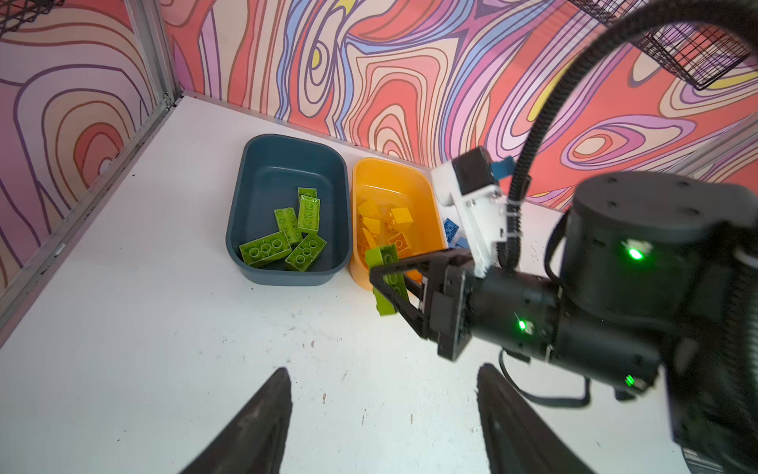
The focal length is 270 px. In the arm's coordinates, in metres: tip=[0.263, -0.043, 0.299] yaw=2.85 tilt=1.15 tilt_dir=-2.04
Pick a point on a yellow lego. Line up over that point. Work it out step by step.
Yellow lego: pixel (398, 218)
Going straight down, the gripper lands at: (288, 431)
Gap right in the picture ≈ 0.136 m
Gap up in the picture ≈ 0.306 m
Picture right, in the arm's axes = (cos(yaw), sin(yaw)) = (cos(2.85), sin(2.85)) = (-0.958, 0.287)
Picture up, in the arm's axes = (-sin(yaw), cos(yaw)) = (-0.287, -0.958)
Move = gap right × picture right + gap up × picture up = 0.136 × (-0.958, 0.287) + 0.306 × (-0.287, -0.958) = (-0.218, -0.254) m
Goal = tip + move = (0.263, -0.043) + (-0.218, -0.254) = (0.045, -0.297) m
Length of the move = √((-0.218)² + (-0.254)²) = 0.335 m
Lined up before moving (within 0.02 m)? 0.335 ≥ 0.02, so no
